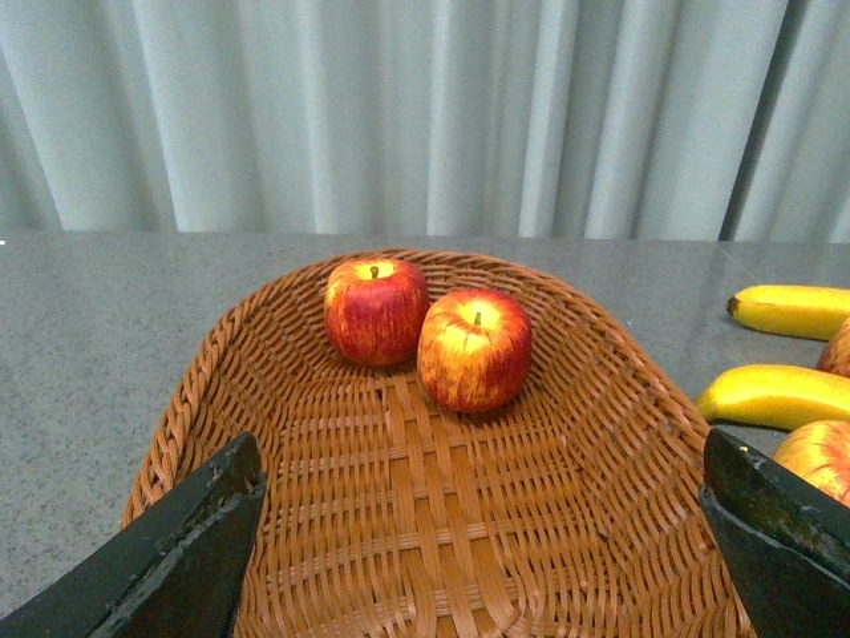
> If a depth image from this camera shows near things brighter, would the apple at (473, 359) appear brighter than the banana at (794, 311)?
yes
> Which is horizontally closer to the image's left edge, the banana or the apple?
the apple
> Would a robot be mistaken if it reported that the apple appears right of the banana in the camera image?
yes
